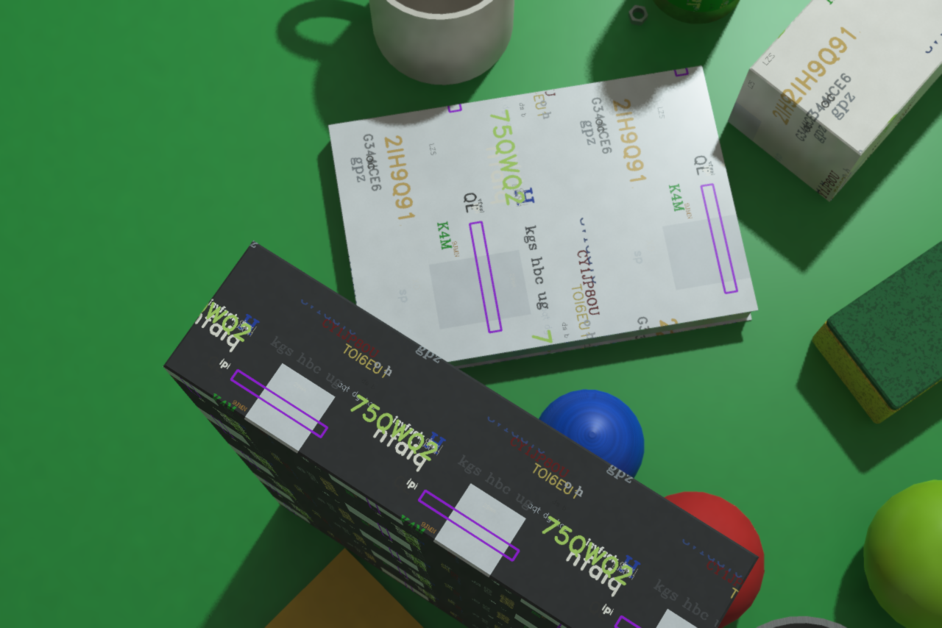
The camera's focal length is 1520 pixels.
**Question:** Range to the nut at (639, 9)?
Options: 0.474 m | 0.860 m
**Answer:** 0.860 m

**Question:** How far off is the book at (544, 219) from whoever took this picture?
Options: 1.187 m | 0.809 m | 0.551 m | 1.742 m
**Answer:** 0.809 m

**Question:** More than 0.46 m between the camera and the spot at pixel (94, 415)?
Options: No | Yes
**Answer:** Yes

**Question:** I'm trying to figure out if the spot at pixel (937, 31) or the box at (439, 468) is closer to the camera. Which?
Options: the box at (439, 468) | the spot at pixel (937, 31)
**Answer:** the box at (439, 468)

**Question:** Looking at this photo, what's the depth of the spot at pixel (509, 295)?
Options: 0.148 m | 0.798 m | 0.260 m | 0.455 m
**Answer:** 0.798 m

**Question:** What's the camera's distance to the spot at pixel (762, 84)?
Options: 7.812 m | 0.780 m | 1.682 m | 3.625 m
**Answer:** 0.780 m

